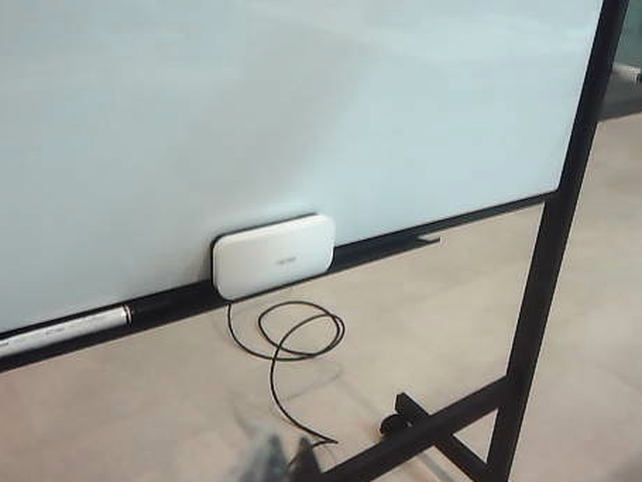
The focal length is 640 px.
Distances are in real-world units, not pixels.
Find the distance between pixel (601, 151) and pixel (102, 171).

As the crow flies, pixel (601, 151) to pixel (102, 171) is 333.0 cm.

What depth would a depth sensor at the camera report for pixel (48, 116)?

From where the picture was taken, pixel (48, 116) is about 46.8 cm away.

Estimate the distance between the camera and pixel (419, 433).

As far as I can tell, pixel (419, 433) is 95.3 cm from the camera.

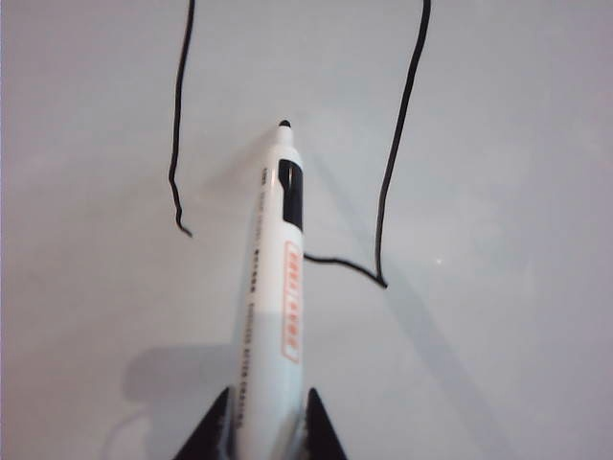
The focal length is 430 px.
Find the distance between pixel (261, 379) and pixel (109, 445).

As the crow flies, pixel (261, 379) to pixel (109, 445) is 28.8 cm.

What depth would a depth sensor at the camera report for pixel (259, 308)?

From where the picture was taken, pixel (259, 308) is about 10.3 cm away.

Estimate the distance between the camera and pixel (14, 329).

As far as I can tell, pixel (14, 329) is 28.8 cm from the camera.

